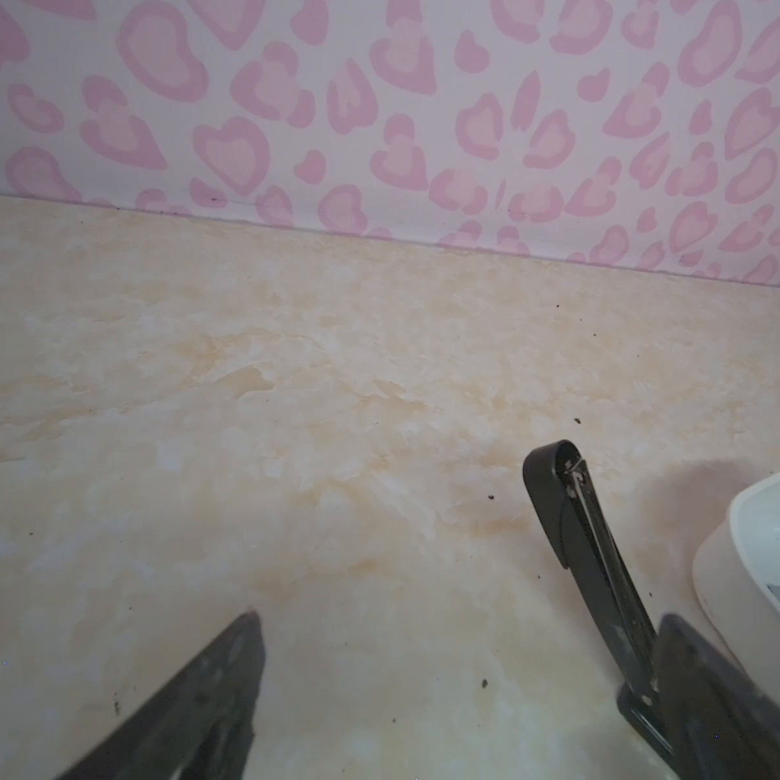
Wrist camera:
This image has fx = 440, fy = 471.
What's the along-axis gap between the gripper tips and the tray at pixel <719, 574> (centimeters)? 14.1 centimeters
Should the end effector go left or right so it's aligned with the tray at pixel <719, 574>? right
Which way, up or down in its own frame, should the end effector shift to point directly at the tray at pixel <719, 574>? down
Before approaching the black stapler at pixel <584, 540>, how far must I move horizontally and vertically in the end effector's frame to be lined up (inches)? right by 2.7 inches, down by 3.2 inches
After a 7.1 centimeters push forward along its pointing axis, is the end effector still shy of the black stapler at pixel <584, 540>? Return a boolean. true
